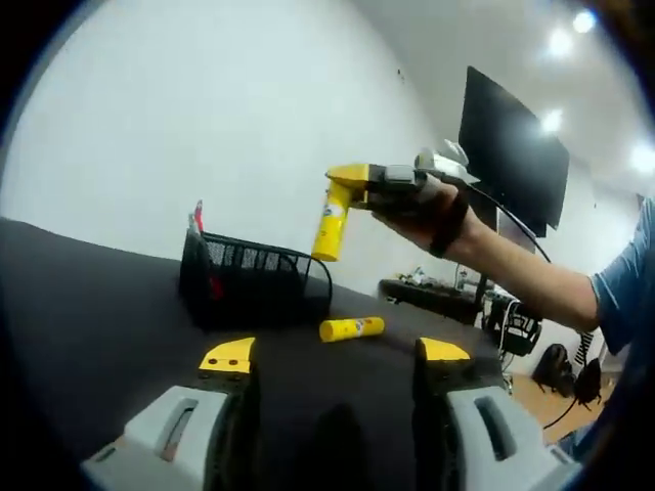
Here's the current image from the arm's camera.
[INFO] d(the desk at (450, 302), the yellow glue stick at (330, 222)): 112.4 centimeters.
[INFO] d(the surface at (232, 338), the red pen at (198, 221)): 18.0 centimeters.
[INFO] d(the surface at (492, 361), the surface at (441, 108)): 231.1 centimeters.
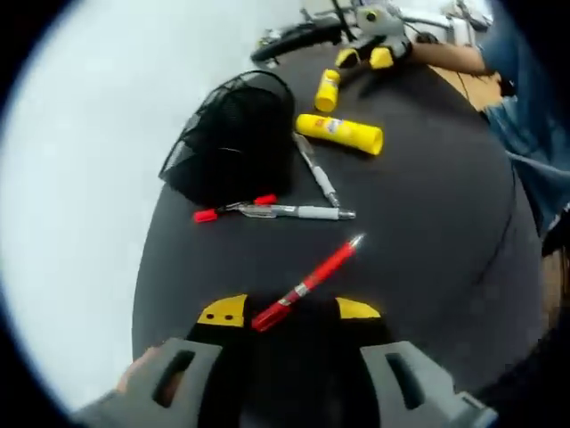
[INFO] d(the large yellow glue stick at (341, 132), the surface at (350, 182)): 5.9 centimeters.
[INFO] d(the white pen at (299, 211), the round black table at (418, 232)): 11.6 centimeters.
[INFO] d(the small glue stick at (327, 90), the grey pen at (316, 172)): 15.7 centimeters.
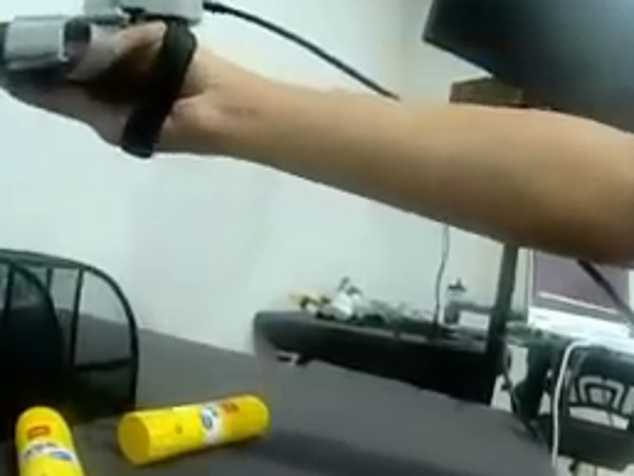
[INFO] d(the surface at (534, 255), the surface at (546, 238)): 33.9 centimeters.
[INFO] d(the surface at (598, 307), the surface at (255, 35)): 99.2 centimeters.
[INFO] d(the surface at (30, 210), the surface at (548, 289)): 72.3 centimeters.
